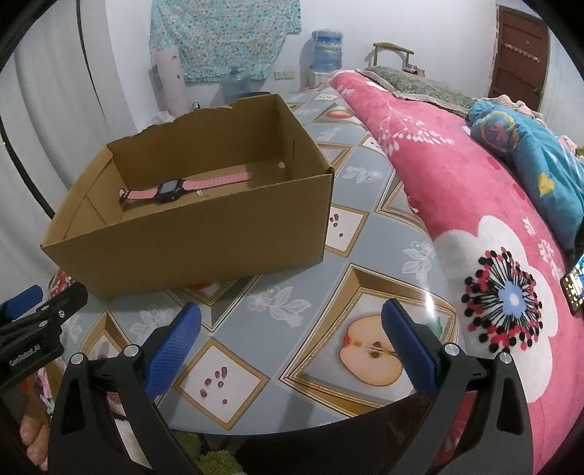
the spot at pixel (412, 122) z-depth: 391 mm
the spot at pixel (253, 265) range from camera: 209 mm
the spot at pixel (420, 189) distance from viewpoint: 277 mm
